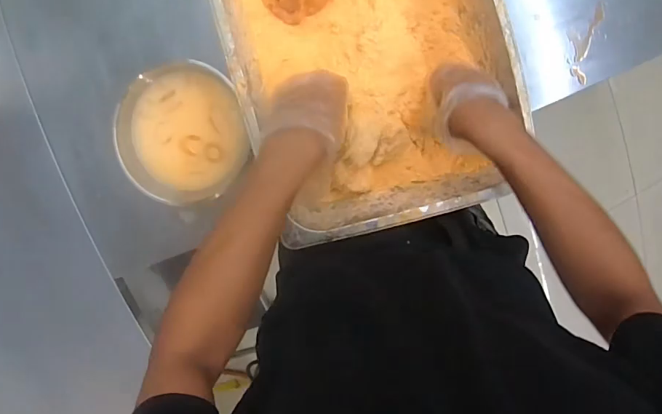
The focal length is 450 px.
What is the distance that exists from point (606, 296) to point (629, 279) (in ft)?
0.095

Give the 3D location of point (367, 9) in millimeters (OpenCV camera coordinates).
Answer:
(54, -264, 558)

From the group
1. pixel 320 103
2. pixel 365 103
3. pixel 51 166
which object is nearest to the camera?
pixel 320 103

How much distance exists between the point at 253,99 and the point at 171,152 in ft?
0.571

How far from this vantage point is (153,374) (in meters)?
0.345

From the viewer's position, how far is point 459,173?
568 millimetres

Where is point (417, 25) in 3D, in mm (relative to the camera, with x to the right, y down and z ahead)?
(125, -249, 578)

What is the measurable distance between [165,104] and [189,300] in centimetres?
32.4

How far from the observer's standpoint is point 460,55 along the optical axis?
0.578 metres

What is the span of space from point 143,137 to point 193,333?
341 millimetres

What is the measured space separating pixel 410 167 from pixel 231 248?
0.301 meters

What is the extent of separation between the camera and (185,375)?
344mm

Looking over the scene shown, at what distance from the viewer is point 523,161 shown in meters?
0.397

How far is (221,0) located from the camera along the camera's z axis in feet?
1.507

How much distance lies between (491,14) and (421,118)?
0.545 ft

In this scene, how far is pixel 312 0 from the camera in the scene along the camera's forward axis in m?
0.549

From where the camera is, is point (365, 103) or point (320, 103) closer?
point (320, 103)

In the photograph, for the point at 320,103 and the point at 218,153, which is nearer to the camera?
the point at 320,103

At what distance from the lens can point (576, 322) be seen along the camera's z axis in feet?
1.292

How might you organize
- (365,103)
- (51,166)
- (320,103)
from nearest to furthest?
1. (320,103)
2. (365,103)
3. (51,166)

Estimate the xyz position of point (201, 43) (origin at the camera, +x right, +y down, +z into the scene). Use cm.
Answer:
(-19.2, -24.6, 62.1)

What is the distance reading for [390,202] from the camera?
1.812 feet
